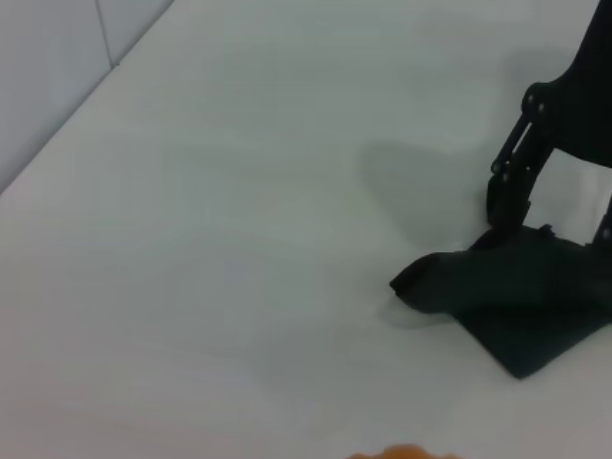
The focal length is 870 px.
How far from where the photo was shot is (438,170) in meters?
0.576

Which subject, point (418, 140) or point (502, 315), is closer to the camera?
point (502, 315)

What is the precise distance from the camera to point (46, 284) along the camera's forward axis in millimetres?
513

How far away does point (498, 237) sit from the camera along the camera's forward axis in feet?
1.662

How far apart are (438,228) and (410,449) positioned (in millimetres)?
157

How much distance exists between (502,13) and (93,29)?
332 mm

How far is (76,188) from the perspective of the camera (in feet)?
1.889

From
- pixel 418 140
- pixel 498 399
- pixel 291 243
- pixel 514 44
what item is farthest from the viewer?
pixel 514 44

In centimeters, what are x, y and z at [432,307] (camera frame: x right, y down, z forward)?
(6.9, 4.2, 47.3)

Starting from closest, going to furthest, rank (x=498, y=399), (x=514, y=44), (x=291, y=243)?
(x=498, y=399) → (x=291, y=243) → (x=514, y=44)

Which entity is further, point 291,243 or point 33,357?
point 291,243

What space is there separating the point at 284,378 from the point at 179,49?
34.3 cm

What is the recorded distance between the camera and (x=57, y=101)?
2.041ft

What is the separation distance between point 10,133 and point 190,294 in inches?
7.16

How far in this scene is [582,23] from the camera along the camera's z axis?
2.313ft

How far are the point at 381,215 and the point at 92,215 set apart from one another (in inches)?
7.25

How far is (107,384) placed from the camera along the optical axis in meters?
0.459

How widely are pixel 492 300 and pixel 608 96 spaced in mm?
122

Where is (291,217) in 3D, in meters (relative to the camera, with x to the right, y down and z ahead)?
(-0.009, -0.008, 0.547)

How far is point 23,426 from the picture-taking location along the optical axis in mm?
442

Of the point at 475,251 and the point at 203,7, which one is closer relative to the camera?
the point at 475,251

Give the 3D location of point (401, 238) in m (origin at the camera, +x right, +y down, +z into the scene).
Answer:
(0.058, 0.006, 0.529)

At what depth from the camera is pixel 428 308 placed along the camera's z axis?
473 mm
